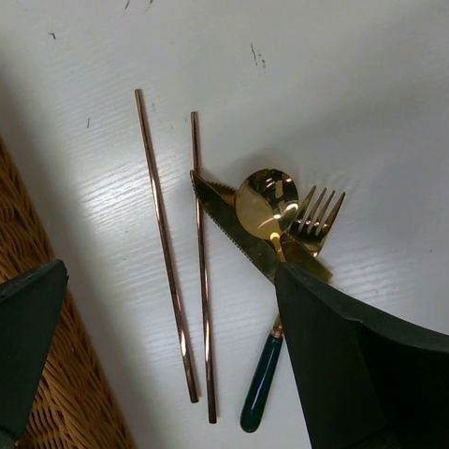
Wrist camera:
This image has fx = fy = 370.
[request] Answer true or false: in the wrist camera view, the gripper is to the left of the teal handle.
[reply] true
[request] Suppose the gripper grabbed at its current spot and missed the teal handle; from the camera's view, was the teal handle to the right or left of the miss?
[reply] right
